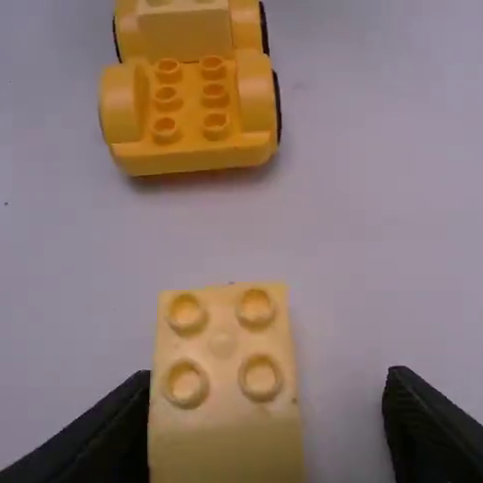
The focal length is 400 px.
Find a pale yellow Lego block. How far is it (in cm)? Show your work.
Position in the image: (223, 407)
Edge pixels: (151, 383), (296, 383)
Span in the image = 296 − 151 = 145 px
Physical span ≈ 3.1 cm
Depth = focal length × physical span / span in the image = 400 × 3.1 / 145 = 8.6 cm
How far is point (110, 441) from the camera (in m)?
0.068
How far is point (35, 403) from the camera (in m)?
0.103
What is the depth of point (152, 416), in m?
0.080
